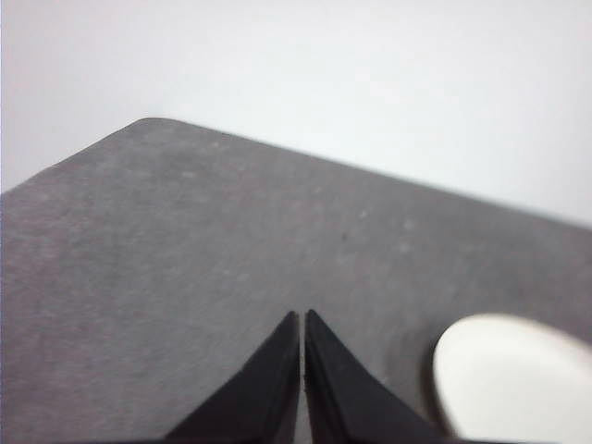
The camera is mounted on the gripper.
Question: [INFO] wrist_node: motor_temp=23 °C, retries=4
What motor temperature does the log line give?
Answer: The motor temperature in the log is 23 °C.

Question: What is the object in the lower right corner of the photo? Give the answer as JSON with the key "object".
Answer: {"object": "plate"}

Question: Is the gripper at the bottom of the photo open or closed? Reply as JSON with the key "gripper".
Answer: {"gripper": "closed"}

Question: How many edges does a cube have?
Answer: Twelve edges

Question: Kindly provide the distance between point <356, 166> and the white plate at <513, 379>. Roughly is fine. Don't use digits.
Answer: Forty-six centimetres

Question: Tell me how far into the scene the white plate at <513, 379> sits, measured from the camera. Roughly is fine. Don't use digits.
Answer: Thirty-four centimetres

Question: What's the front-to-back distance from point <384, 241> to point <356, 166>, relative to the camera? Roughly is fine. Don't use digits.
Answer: Twenty-two centimetres

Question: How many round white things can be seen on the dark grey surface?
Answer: Just one

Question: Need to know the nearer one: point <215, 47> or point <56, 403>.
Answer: Point <56, 403>

